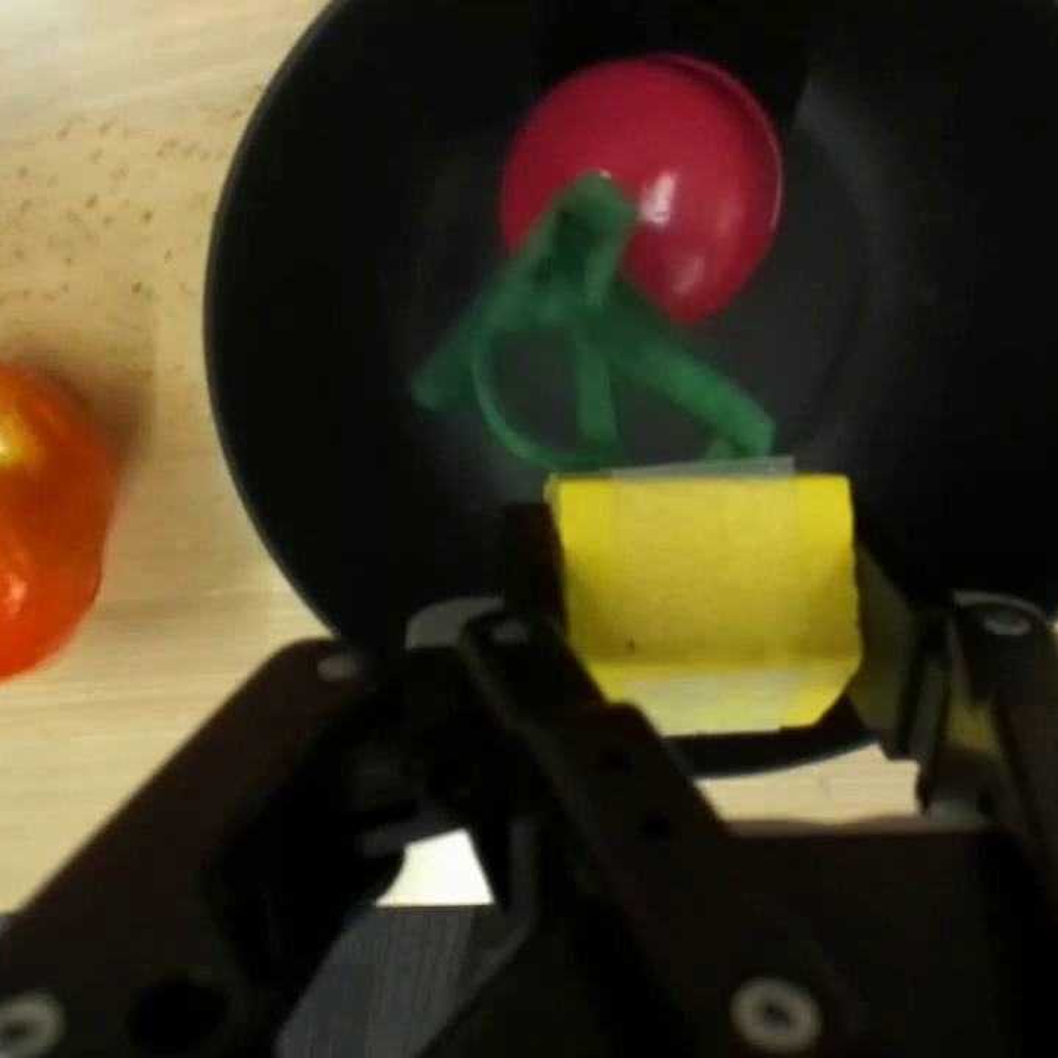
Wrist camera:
[request] Judging by the image, how wide do you think the yellow block is? Report lengths in inches. Number only.
[reply] 1.6
[request] So how far away from us is the yellow block in this picture? Report lengths in inches. Number only.
[reply] 5.9
